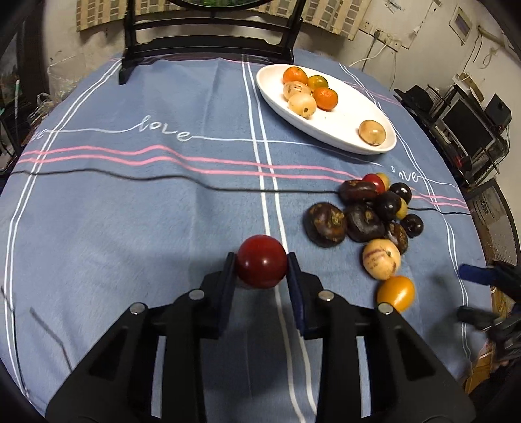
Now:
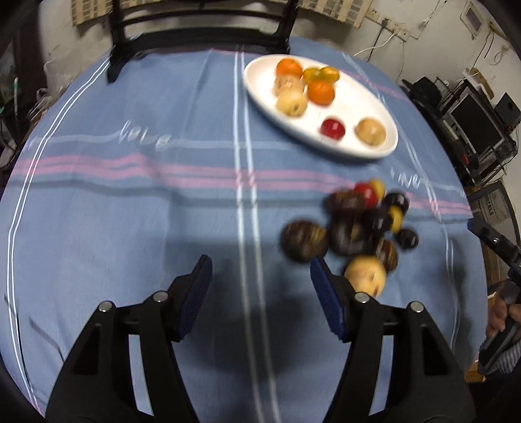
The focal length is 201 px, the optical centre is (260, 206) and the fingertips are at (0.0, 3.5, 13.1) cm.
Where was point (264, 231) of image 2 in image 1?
[287, 217]
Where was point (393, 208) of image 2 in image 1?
[398, 197]
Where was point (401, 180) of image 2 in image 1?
[402, 176]
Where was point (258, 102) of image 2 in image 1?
[272, 103]
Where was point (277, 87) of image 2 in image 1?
[287, 91]
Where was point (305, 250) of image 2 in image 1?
[328, 230]
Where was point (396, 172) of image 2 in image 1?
[396, 169]
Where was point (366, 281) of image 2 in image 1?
[385, 259]
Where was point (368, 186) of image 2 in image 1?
[376, 177]
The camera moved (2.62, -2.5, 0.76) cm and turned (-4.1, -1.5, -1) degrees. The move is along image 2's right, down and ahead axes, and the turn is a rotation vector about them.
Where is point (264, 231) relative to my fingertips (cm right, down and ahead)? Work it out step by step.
Match in image 1: (287, 217)
Lens distortion: small
With the camera's turn undone = (287, 217) rotated by (4.1, 1.5, 1) degrees = (292, 203)
Shift in x = 292 − 264 = 28 px
Pixels from centre = 292 − 260 = 32 px
Depth = (focal length × move right − pixels from centre × move ahead) ÷ shift = (201 × 2.62 − 32 × 0.76) ÷ 28 = (526.62 − 24.32) ÷ 28 = 502.3 ÷ 28 = 17.9 cm
Right of the camera = (x − centre x) × depth ÷ focal length = (264 − 260) × 17.9 ÷ 201 = 0.4 cm
Down from the camera = (y − centre y) × depth ÷ focal length = (231 − 206) × 17.9 ÷ 201 = 2.2 cm
Offset = (right, down, depth) − fingertips = (0.4, 2.2, 17.9) − (0.0, 3.5, 13.1) = (0.4, -1.3, 4.8) cm
Between the fingers? no
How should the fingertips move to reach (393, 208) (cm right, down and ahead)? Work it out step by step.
Match in image 1: (398, 197)
Lens distortion: too large to triangulate
Depth ≈ 19.7 cm
Right of the camera ≈ 15.6 cm
Down from the camera ≈ 0.2 cm
Offset = (right, down, depth) − fingertips = (15.6, 0.2, 19.7) − (0.0, 3.5, 13.1) = (15.6, -3.3, 6.6) cm
Between the fingers? no
